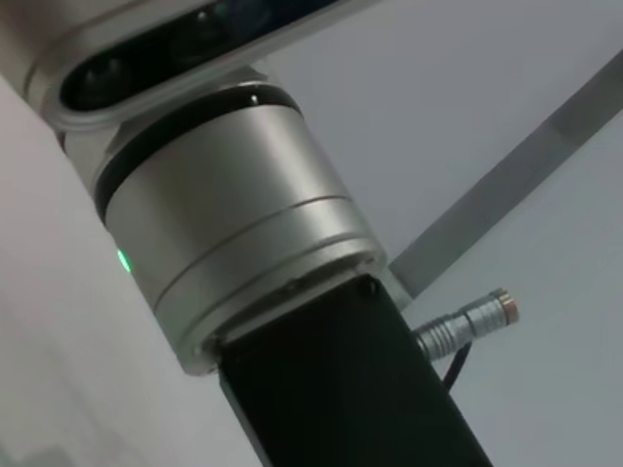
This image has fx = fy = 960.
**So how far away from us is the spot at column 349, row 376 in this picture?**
17.9 cm

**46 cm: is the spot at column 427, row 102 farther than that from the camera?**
Yes

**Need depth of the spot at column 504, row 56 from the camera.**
82.0 cm

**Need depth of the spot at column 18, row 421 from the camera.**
24.8 cm

